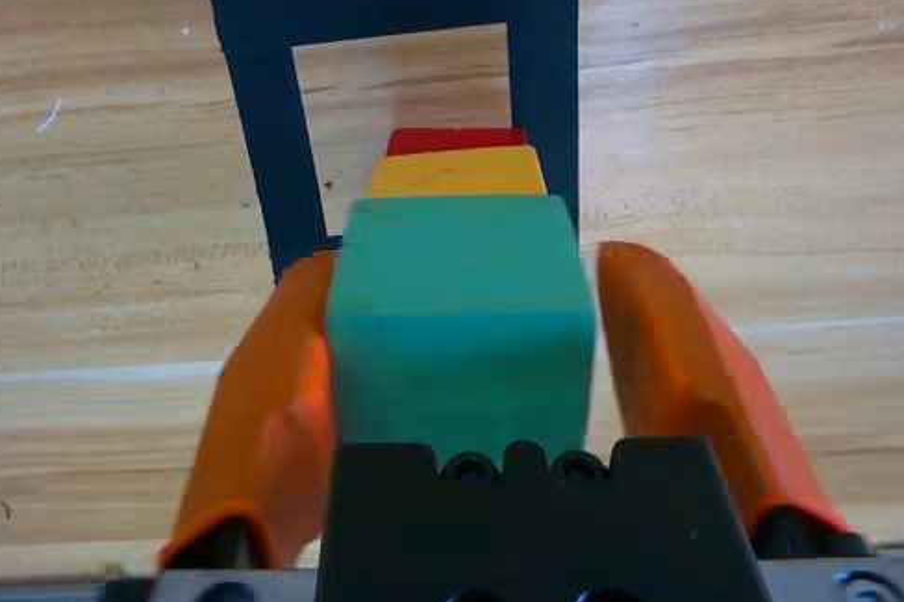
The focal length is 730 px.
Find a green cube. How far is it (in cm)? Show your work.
Location: (460, 321)
Edges: (326, 330), (593, 330)
Span in the image = 593 - 326 = 267 px
Real span ≈ 4.0 cm
Depth = focal length × real span / span in the image = 730 × 4.0 / 267 = 10.9 cm
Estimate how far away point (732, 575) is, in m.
0.06
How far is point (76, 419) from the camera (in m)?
0.28
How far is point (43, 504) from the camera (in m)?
0.30
